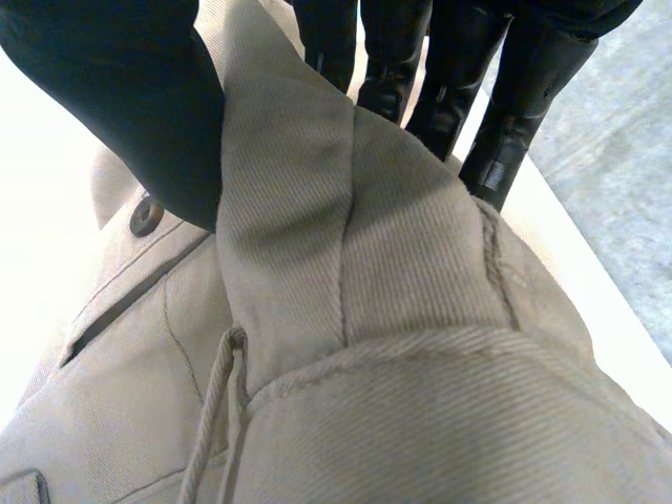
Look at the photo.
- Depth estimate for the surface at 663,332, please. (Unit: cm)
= 56
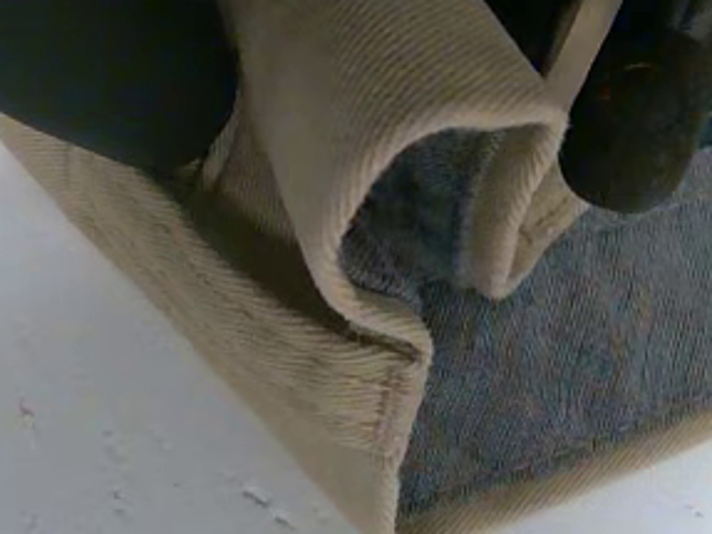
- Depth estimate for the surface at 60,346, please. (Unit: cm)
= 13
